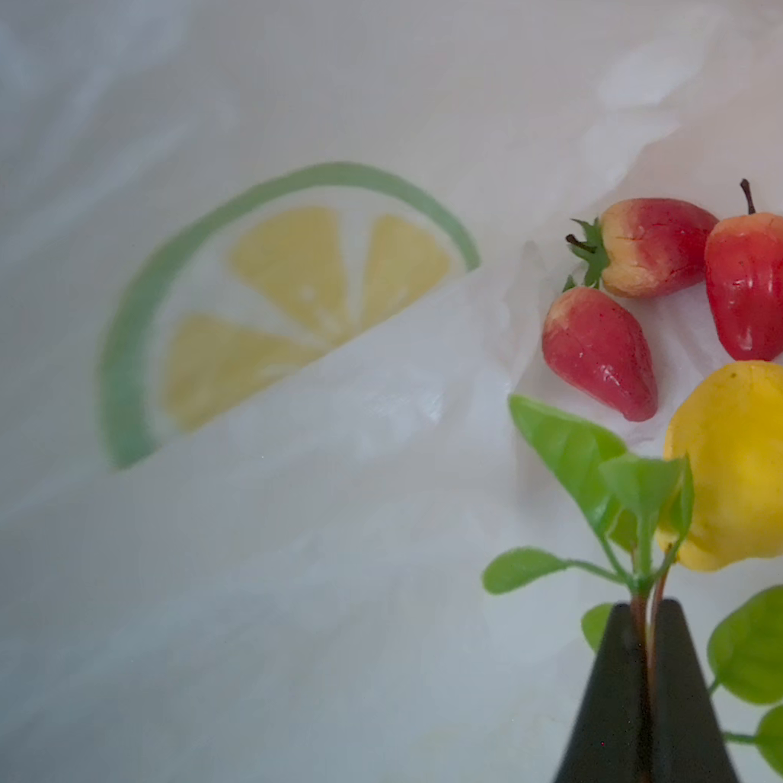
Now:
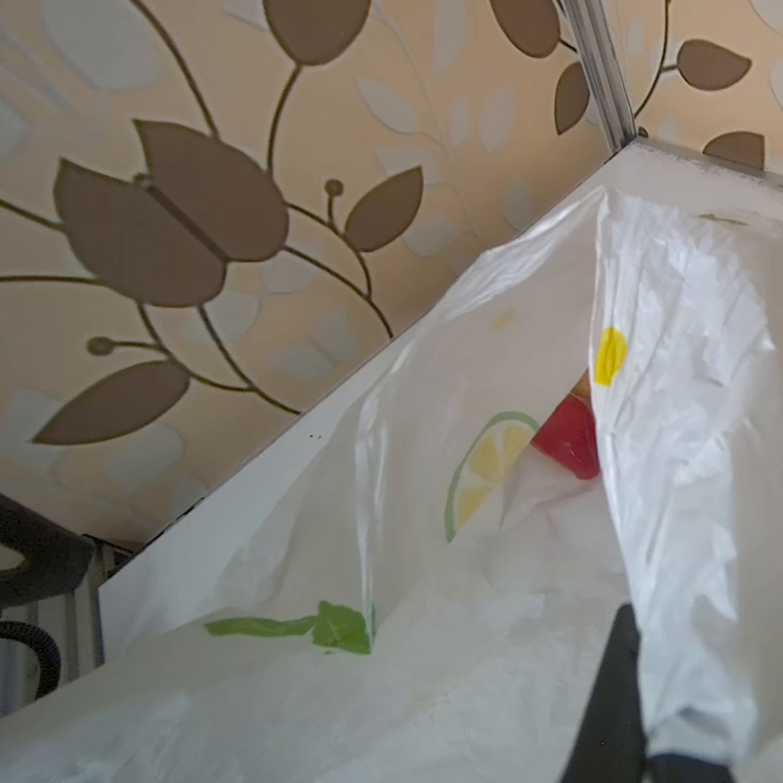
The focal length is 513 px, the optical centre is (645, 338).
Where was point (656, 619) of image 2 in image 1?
moved
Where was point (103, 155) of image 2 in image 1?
out of view
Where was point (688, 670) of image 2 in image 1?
moved
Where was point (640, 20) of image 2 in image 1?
out of view
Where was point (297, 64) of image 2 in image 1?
out of view
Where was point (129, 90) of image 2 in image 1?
out of view
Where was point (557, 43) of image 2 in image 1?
out of view
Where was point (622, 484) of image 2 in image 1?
moved
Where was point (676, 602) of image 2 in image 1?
moved
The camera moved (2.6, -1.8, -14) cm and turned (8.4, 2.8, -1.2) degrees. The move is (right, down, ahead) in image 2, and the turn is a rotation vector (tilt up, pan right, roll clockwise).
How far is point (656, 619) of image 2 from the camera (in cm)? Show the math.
In image 1: it moved, so can't triangulate
Estimated depth: about 8.5 cm
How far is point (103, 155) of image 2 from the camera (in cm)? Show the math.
In image 1: out of view, so can't triangulate
Estimated depth: about 41.0 cm
